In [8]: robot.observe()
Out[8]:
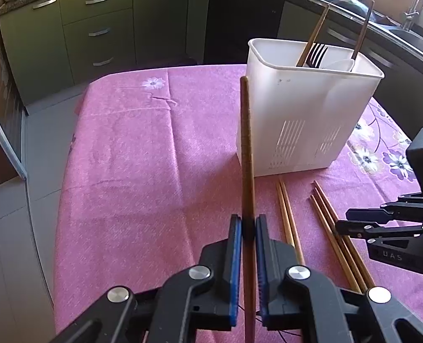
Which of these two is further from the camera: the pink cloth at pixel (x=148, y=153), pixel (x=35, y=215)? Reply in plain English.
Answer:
Pixel (x=35, y=215), it's more distant.
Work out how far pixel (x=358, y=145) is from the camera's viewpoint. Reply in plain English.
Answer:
Maybe 37.3 cm.
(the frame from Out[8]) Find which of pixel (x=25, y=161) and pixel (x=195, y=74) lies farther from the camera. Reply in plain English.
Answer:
The more distant is pixel (x=25, y=161).
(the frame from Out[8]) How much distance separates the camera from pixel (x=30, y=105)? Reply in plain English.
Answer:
Close to 142.6 cm.
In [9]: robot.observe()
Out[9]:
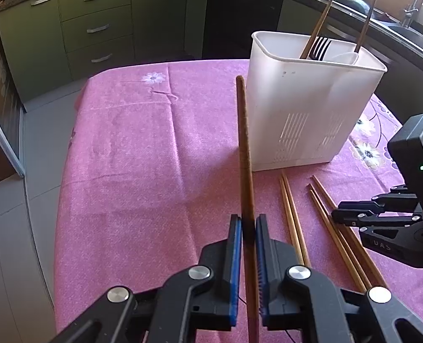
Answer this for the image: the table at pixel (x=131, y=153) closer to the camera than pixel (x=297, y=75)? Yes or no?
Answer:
No
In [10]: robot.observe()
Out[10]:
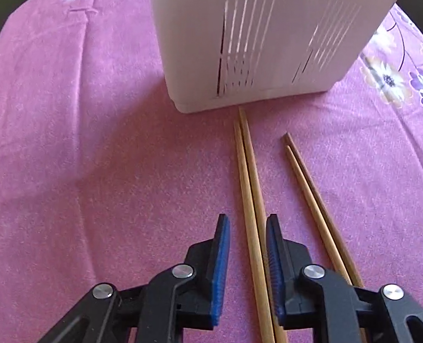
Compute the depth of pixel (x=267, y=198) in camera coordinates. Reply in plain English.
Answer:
About 16.3 cm from the camera.
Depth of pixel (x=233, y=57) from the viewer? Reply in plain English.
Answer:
The depth is 13.0 cm.
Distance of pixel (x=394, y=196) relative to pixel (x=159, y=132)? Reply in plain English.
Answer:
Close to 18.3 cm.
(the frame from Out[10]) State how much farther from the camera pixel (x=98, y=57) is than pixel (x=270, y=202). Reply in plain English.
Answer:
by 4.1 cm
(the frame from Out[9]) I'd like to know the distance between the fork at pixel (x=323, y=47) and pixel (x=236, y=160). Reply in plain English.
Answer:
That's roughly 17.4 cm.
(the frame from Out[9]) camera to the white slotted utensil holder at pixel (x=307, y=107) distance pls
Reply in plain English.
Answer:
Depth: 23.9 cm.
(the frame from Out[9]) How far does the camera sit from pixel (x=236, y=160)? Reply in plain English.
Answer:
I'd say 32.8 cm.
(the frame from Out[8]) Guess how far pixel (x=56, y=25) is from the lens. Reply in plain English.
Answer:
I'd say 116.2 cm.
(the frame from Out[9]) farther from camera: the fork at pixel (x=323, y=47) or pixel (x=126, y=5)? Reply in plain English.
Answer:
Pixel (x=126, y=5), I'd say.
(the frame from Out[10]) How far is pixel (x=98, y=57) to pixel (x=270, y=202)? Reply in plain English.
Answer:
About 19.3 cm apart.
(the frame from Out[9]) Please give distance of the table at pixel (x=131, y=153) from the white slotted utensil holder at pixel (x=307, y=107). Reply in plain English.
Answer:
approx 22.3 cm
